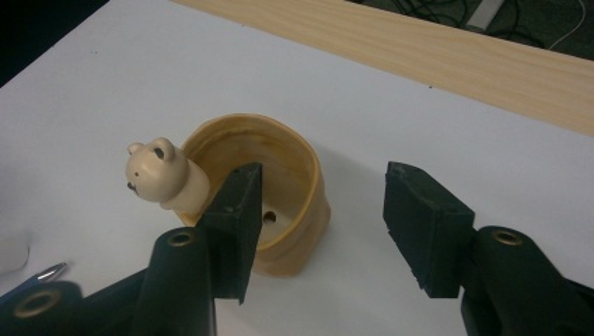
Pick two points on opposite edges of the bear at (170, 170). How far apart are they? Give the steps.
True span ≈ 2.3 cm
Opposite edges: (146, 199), (184, 155)
Apparent span = √((184 − 146)² + (199 − 155)²) = 58 px
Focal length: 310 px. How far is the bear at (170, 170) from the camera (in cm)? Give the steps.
Depth = focal length × true span ÷ apparent span = 310 × 2.3 ÷ 58 = 12.3 cm
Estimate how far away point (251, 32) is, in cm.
30.4
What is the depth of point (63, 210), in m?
0.241
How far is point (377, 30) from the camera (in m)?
0.302
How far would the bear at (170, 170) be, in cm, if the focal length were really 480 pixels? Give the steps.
Depth = focal length × true span ÷ apparent span = 480 × 2.3 ÷ 58 = 19.0 cm
